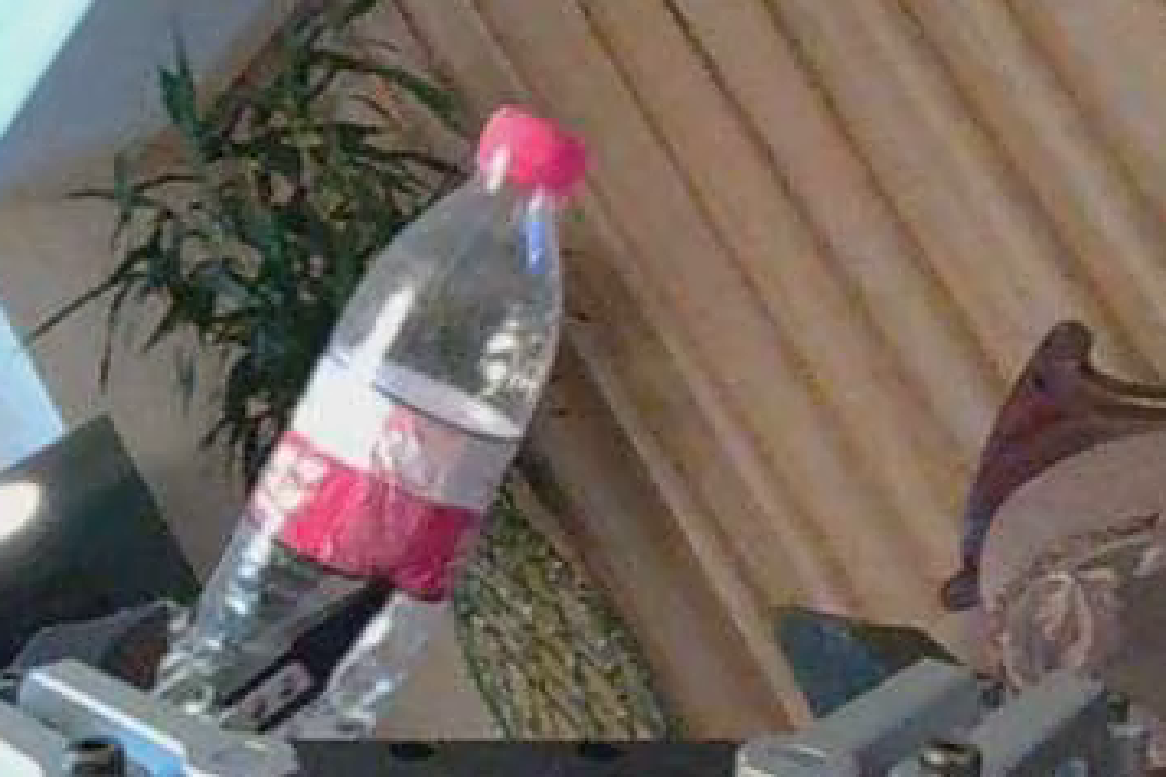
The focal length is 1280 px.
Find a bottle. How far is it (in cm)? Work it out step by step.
Pixel: (409, 422)
Endpoints: (310, 385), (498, 482)
Size in the image = √((498 - 310)² + (482 - 385)²) = 212 px
Physical size ≈ 6.4 cm
Distance = focal length × physical size / size in the image = 1280 × 6.4 / 212 = 38.6 cm
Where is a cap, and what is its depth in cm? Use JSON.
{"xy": [547, 161], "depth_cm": 37.8}
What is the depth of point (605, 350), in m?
2.828
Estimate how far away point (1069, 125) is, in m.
2.119
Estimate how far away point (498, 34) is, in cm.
281.0
